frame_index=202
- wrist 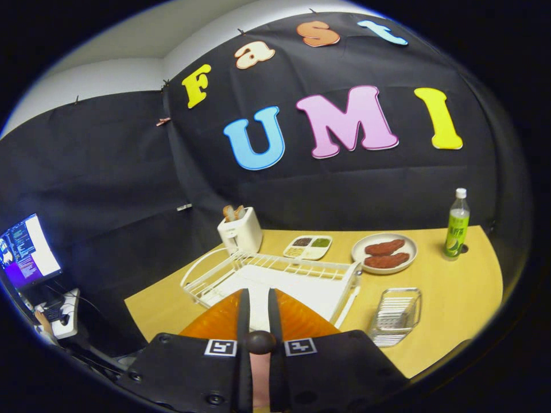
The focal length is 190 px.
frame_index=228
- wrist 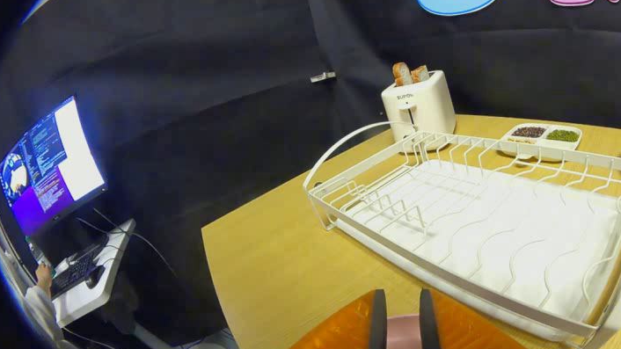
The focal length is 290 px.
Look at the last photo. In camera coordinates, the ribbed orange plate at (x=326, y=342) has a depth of 0.094 m.
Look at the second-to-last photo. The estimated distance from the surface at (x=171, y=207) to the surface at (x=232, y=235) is 0.655 m.
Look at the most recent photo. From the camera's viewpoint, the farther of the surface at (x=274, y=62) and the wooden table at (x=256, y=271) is the surface at (x=274, y=62).
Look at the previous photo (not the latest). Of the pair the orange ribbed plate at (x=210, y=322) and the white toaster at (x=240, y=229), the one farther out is the white toaster.
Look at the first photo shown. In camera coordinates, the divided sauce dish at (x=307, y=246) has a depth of 0.648 m.
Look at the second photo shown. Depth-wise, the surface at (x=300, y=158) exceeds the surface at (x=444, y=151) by 0.581 m.
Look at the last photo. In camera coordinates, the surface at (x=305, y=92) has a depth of 1.101 m.
